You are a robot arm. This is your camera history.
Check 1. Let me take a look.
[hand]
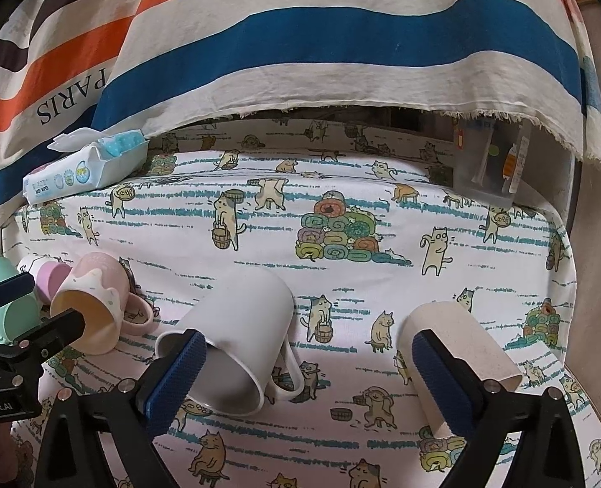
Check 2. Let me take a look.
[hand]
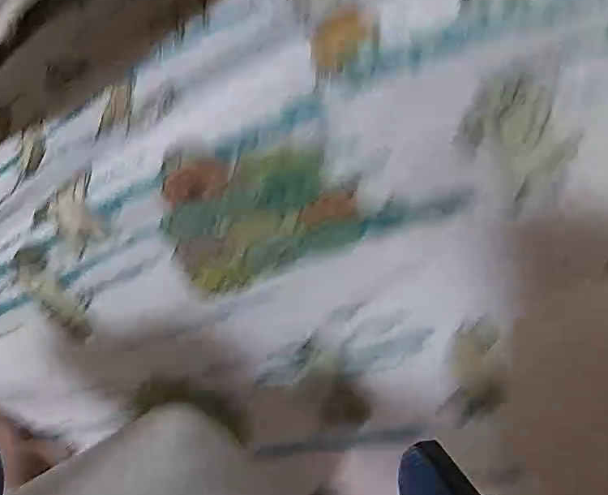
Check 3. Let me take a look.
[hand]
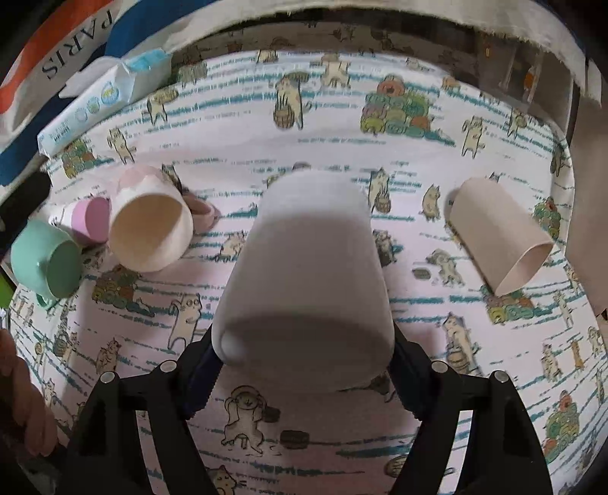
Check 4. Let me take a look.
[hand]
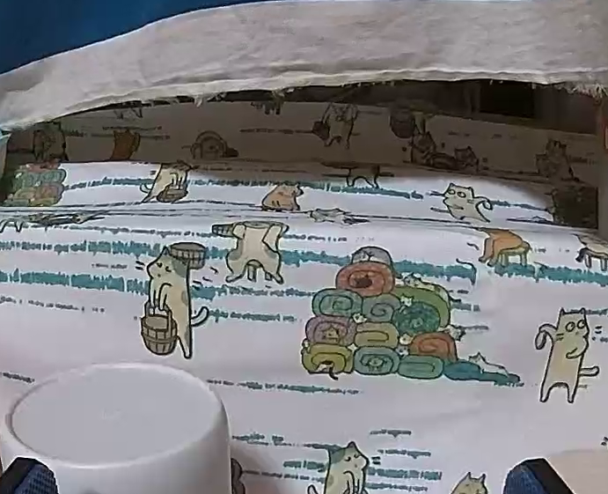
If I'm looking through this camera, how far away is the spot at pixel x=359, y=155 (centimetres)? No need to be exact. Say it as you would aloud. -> forty centimetres
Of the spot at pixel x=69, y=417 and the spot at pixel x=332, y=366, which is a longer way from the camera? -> the spot at pixel x=332, y=366
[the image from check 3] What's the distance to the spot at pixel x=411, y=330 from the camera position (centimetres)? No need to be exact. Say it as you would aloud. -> fifteen centimetres
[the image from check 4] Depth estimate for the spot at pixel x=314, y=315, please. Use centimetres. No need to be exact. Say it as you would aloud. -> twenty-five centimetres
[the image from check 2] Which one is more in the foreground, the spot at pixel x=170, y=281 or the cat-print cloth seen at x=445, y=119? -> the cat-print cloth seen at x=445, y=119
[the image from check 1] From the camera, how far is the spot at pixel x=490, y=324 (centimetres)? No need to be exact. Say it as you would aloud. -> twenty-three centimetres
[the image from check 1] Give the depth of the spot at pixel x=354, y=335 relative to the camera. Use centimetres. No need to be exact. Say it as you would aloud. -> twenty-five centimetres
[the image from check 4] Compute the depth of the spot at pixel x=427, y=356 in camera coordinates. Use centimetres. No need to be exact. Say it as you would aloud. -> twenty-five centimetres
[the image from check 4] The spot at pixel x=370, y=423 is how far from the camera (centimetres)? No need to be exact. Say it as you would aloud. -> twenty-six centimetres
